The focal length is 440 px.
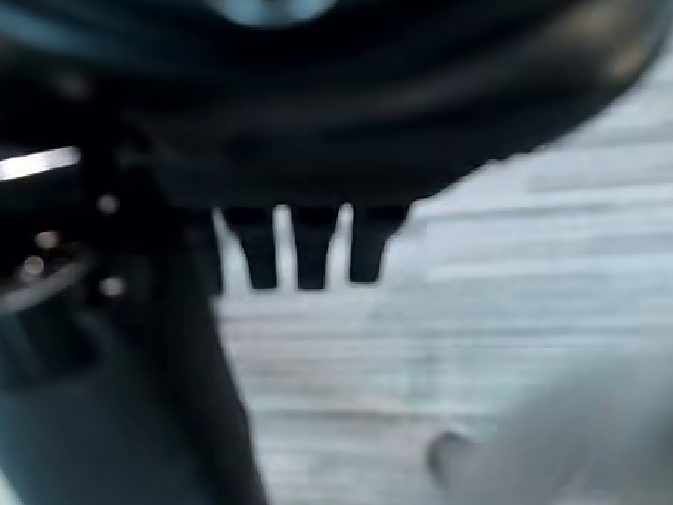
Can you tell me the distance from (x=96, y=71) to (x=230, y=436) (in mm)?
73

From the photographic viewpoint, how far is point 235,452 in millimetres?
94

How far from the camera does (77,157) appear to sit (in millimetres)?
60

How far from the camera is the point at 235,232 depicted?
10.2cm

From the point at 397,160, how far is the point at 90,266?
0.158 feet

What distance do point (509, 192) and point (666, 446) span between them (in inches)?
20.47

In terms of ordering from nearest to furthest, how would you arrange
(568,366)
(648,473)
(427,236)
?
1. (648,473)
2. (568,366)
3. (427,236)

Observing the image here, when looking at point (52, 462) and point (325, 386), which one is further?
point (325, 386)

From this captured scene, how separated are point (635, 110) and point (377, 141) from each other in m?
0.799

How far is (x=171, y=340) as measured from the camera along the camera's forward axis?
7.5cm

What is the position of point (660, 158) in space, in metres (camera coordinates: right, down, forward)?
(0.451, -0.129, 0.672)

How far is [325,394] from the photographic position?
605mm

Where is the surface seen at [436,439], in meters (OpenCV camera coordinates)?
(0.126, 0.237, 0.558)

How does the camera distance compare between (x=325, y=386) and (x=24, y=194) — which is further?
(x=325, y=386)

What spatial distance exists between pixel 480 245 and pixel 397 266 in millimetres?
120

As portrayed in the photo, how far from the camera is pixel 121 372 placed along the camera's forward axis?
6.9 cm

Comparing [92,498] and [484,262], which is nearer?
[92,498]

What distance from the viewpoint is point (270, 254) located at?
12.2 cm

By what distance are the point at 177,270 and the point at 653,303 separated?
673 millimetres

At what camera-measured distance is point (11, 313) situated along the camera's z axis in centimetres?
5.9

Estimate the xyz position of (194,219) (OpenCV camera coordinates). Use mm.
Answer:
(-28, -6, 86)

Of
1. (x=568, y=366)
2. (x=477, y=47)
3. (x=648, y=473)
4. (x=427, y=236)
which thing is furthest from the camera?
(x=427, y=236)

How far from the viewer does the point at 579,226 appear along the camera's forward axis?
651mm
